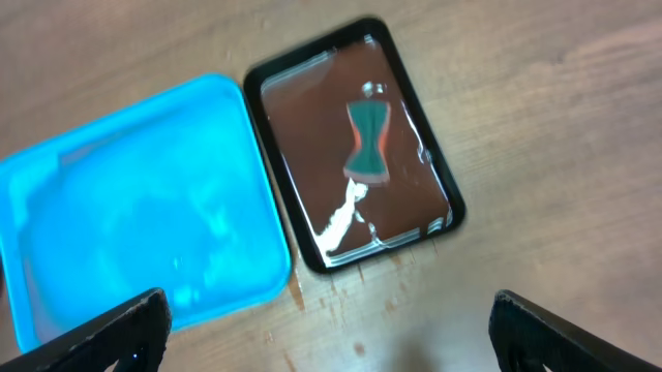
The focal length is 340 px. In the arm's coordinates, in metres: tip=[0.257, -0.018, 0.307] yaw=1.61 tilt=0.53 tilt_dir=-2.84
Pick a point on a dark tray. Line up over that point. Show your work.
Dark tray: pixel (311, 135)
Going straight down, the gripper lands at: (369, 233)
Gap right in the picture: about -0.072 m
Gap up in the picture: about 0.123 m
Picture right, in the arm's axes = (cos(yaw), sin(yaw)) = (cos(1.61), sin(1.61)) = (-0.039, 0.999)
Picture up, in the arm's axes = (-sin(yaw), cos(yaw)) = (-0.999, -0.039)
Move = gap right * picture right + gap up * picture up = -0.072 * (-0.039, 0.999) + 0.123 * (-0.999, -0.039) = (-0.120, -0.077) m
Target = tip + move = (0.257, -0.018) + (-0.120, -0.077) = (0.137, -0.095) m
Distance to move = sqrt((-0.120)^2 + (-0.077)^2) = 0.143 m
Lined up already (within 0.02 m)? 0.143 >= 0.02, so no
